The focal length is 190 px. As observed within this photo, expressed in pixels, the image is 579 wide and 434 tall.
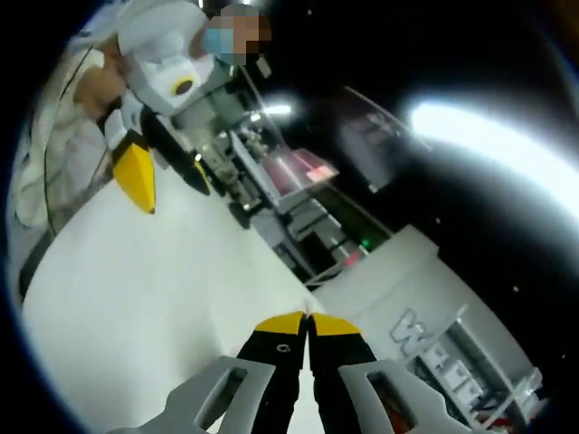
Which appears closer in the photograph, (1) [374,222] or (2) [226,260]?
(2) [226,260]

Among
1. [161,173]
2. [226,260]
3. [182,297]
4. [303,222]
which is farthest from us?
[303,222]

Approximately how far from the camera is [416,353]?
1571 mm

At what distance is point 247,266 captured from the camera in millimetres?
433

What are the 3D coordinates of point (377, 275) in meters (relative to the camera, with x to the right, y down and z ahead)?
(1.322, 0.878, 3.074)

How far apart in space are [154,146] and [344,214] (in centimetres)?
463.6

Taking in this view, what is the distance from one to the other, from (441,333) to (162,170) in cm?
272.5

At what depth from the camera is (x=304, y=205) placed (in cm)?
524.1

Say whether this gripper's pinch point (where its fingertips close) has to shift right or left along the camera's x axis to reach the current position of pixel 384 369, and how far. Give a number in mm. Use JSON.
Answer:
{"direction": "right", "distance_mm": 18}

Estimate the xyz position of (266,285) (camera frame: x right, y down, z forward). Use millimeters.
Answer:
(-91, 157, 477)

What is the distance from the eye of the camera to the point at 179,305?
15.7 centimetres

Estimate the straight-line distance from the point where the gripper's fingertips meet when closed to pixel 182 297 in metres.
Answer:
0.148

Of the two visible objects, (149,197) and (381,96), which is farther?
(381,96)

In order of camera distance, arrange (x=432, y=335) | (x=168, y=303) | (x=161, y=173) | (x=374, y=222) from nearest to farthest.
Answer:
(x=168, y=303) < (x=161, y=173) < (x=432, y=335) < (x=374, y=222)

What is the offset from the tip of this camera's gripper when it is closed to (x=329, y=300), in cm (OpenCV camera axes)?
(47.4, 124.7, 297.0)

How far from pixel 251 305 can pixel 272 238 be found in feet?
6.704

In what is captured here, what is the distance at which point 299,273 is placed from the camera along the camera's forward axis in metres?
3.126

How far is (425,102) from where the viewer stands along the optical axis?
5.712 ft

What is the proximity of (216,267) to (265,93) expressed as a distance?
5019 mm

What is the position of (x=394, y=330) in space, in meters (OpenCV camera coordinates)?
(1.489, 1.688, 2.467)

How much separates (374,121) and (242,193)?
117.99 inches

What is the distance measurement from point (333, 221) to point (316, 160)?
12.875 feet

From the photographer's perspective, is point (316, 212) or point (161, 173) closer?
point (161, 173)

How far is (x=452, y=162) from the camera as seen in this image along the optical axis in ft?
6.217

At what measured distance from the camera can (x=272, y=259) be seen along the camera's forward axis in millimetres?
762

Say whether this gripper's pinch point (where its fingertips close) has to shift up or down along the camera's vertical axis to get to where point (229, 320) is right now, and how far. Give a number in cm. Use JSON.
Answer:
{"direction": "down", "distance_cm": 7.5}

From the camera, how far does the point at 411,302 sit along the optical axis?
2.640 meters
